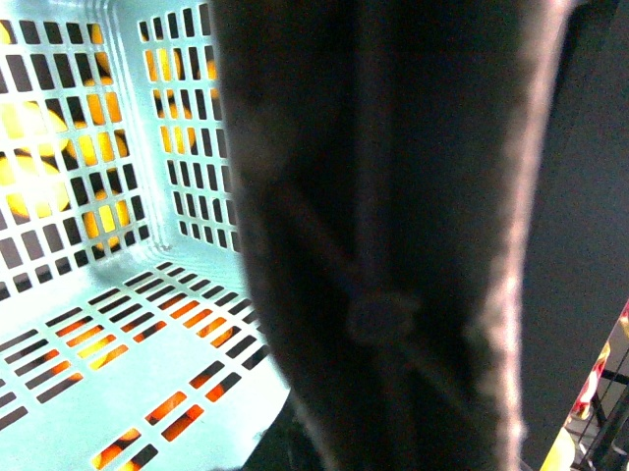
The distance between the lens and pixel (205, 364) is 0.240 m.
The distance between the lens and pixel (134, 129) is 0.312 m.
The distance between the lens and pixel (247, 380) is 0.227 m.
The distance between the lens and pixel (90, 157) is 0.296 m.
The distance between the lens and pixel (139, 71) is 0.292 m.
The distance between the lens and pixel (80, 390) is 0.227 m.
